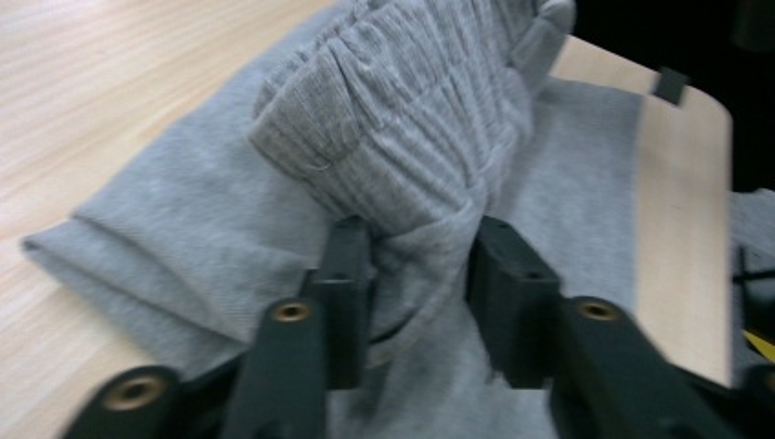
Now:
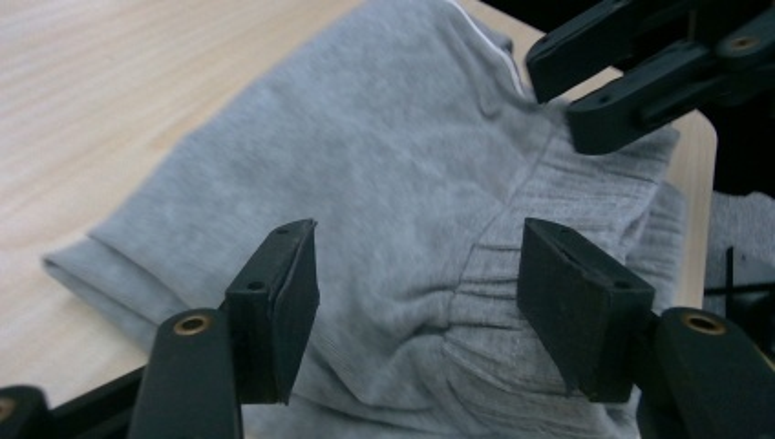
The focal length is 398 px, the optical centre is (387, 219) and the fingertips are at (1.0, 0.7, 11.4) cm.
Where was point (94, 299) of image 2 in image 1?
[78, 283]
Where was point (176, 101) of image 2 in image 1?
[167, 93]
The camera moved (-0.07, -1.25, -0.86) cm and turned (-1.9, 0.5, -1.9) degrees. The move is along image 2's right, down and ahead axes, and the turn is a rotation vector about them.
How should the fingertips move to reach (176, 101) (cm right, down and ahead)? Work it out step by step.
Same point in image 1: (167, 93)
Lens distortion: small
With the camera's turn undone = (167, 93) rotated by (1.9, -0.5, 1.9) degrees = (164, 70)
Parallax in y = 70 − 101 = -31 px
Pixels from centre = 70 − 219 = -149 px
Depth = (focal length × move down − pixels from centre × move ahead) ÷ parallax = (398 × (-1.25) − (-149) × (-0.86)) ÷ (-31) = (-497.5 − 128.14) ÷ (-31) = -625.64 ÷ (-31) = 20.2 cm
Right of the camera = (x − centre x) × depth ÷ focal length = (176 − 387) × 20.2 ÷ 398 = -10.7 cm
Down from the camera = (y − centre y) × depth ÷ focal length = (101 − 219) × 20.2 ÷ 398 = -6.0 cm
Offset = (right, down, depth) − fingertips = (-10.7, -6.0, 20.2) − (1.0, 0.7, 11.4) = (-11.7, -6.7, 8.8) cm
Between the fingers? no
